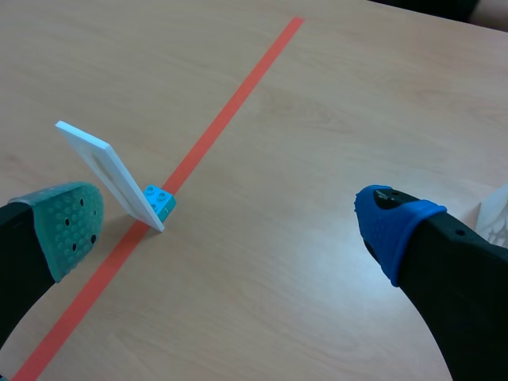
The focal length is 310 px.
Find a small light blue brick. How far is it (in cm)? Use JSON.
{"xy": [159, 198], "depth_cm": 34.5}
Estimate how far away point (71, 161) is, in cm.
39.8
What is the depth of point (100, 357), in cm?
28.6
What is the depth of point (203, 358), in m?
0.284
